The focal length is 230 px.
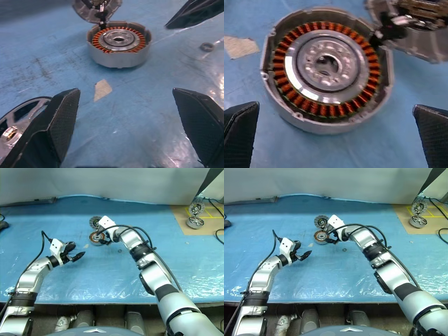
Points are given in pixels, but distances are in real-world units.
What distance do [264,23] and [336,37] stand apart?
0.237 feet

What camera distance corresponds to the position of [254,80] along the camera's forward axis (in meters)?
0.177

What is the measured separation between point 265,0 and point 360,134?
0.489 ft

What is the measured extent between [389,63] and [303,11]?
0.075 m

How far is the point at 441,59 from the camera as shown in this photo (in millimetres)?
150

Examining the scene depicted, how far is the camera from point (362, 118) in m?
0.148

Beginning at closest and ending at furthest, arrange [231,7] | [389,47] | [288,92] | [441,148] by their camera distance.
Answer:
[441,148] < [288,92] < [389,47] < [231,7]

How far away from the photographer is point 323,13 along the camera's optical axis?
0.596 ft

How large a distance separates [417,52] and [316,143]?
94 millimetres

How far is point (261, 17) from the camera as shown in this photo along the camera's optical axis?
20.4 centimetres

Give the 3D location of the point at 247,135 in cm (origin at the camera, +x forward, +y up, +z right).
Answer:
(8.3, -1.9, -3.3)

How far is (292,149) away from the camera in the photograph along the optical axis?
0.527 ft

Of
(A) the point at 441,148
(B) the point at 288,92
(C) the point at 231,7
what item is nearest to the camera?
(A) the point at 441,148

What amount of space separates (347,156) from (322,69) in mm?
65

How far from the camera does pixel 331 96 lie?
155mm

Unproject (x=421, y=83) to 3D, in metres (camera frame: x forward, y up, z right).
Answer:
(0.207, 0.000, 0.073)

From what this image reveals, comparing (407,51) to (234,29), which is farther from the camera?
(234,29)

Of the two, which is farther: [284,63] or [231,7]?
[231,7]

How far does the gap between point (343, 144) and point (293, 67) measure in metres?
0.067

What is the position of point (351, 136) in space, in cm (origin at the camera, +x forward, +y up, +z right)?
(17.4, -3.9, 1.1)

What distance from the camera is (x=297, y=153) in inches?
6.32

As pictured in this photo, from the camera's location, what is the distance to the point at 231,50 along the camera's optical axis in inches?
7.22
